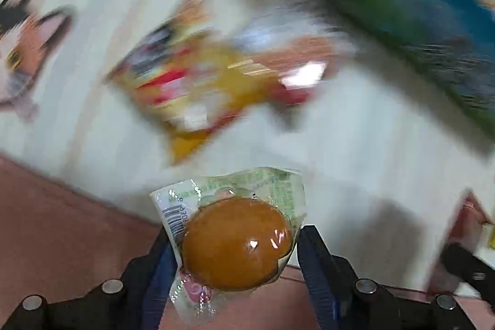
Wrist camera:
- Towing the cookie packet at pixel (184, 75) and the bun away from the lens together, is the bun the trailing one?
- Yes.
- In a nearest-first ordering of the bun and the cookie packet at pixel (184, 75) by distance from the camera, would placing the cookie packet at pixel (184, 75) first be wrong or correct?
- Wrong.
